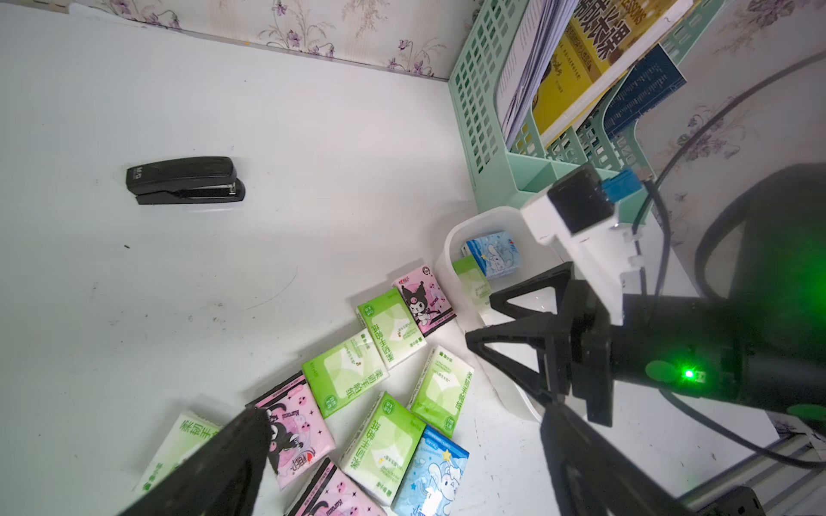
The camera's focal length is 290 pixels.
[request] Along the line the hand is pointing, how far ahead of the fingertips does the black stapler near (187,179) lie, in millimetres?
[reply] About 250 mm, forward only.
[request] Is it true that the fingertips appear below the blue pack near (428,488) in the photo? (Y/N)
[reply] N.
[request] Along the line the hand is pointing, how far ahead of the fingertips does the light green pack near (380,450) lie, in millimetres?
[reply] About 102 mm, forward only.
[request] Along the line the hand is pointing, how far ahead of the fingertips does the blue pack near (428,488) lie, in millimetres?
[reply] About 87 mm, forward only.
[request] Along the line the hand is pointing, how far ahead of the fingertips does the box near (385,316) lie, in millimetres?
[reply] About 199 mm, forward only.
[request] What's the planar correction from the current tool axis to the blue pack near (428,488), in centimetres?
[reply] To line the gripper up with the blue pack near (428,488) in its own frame, it should move 2.0 cm to the right and 21.8 cm down.
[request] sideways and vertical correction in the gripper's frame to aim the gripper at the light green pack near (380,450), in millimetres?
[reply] The gripper should go 26 mm to the left and 188 mm down.
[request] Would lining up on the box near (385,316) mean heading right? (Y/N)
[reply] N
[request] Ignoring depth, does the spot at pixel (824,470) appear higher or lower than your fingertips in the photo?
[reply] In the photo, the spot at pixel (824,470) appears lower than the fingertips.
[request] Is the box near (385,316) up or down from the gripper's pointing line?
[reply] For pointing at the box near (385,316), the required vertical shift in the gripper's own frame is down.
